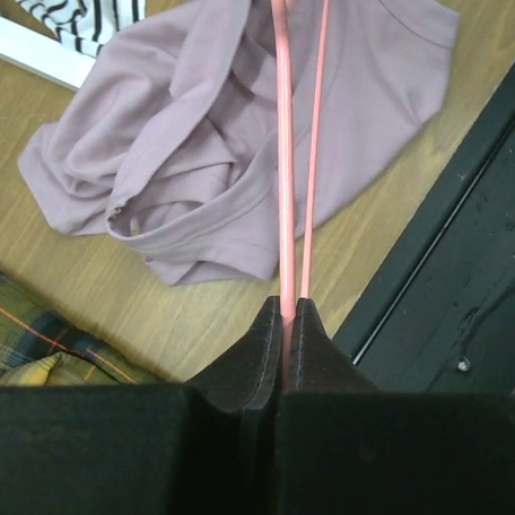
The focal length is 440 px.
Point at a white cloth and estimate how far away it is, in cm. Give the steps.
Location: (84, 7)
Opposite edges: (31, 14), (143, 14)
Apparent span = 143 - 31 = 112 px
Actual span ≈ 8.9 cm
Depth = focal length * actual span / apparent span = 440 * 8.9 / 112 = 35.0 cm
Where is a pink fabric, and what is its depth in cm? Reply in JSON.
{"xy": [156, 159], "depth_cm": 34.0}
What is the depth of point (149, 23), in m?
0.347
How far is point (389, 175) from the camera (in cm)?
38.5
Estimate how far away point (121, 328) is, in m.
0.386
